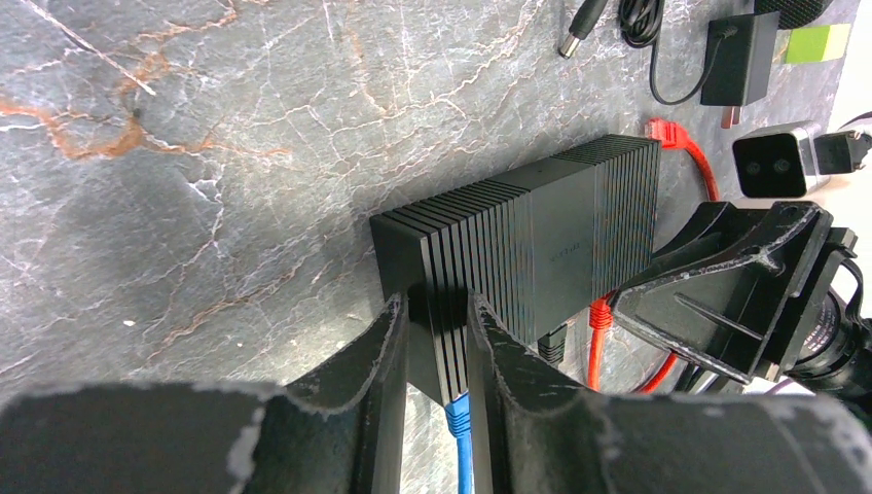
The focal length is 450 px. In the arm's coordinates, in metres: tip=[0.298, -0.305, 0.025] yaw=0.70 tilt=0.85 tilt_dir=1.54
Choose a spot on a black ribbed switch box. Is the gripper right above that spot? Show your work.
Black ribbed switch box: at (534, 237)
Spot straight below the gripper: (437, 303)
Error right in the picture: about 0.039 m
Error up in the picture: about 0.018 m
Picture right, in the arm's axes = (cos(yaw), sin(yaw)) = (cos(0.70), sin(0.70)) = (0.765, 0.644)
Picture up, in the arm's axes = (-sin(yaw), cos(yaw)) = (-0.644, 0.765)
Move = error right * picture right + error up * picture up = 0.039 * (0.765, 0.644) + 0.018 * (-0.644, 0.765) = (0.018, 0.039) m
Goal = tip + move = (0.298, -0.305) + (0.018, 0.039) = (0.316, -0.266) m
Distance to move = sqrt(0.018^2 + 0.039^2) = 0.043 m
Lined up (within 0.02 m)? 0.043 >= 0.02, so no
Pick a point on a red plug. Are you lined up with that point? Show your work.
Red plug: at (667, 128)
Spot straight below the gripper: (437, 303)
Error right in the picture: about 0.176 m
Error up in the picture: about 0.055 m
Picture right, in the arm's axes = (cos(yaw), sin(yaw)) = (cos(0.70), sin(0.70)) = (0.765, 0.644)
Picture up, in the arm's axes = (-sin(yaw), cos(yaw)) = (-0.644, 0.765)
Move = error right * picture right + error up * picture up = 0.176 * (0.765, 0.644) + 0.055 * (-0.644, 0.765) = (0.099, 0.155) m
Goal = tip + move = (0.298, -0.305) + (0.099, 0.155) = (0.397, -0.150) m
Distance to move = sqrt(0.099^2 + 0.155^2) = 0.184 m
Lined up (within 0.02 m)? 0.184 >= 0.02, so no
